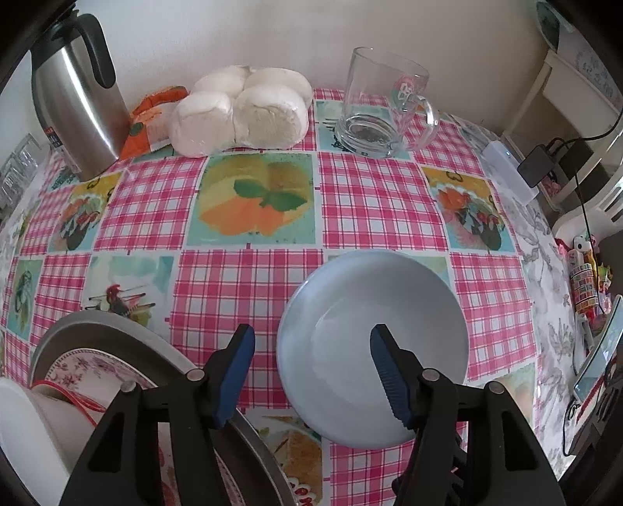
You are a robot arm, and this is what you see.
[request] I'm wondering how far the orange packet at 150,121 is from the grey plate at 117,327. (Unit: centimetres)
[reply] approx 25.0 centimetres
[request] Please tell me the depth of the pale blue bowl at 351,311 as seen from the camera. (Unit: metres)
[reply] 0.150 metres.
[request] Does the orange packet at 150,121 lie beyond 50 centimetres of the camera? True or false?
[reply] false
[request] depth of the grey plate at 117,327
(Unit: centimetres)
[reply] Estimated at 10.0 centimetres.
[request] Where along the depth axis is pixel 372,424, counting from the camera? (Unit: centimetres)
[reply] It's about 10.9 centimetres away.
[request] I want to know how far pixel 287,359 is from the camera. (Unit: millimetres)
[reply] Around 117 millimetres.
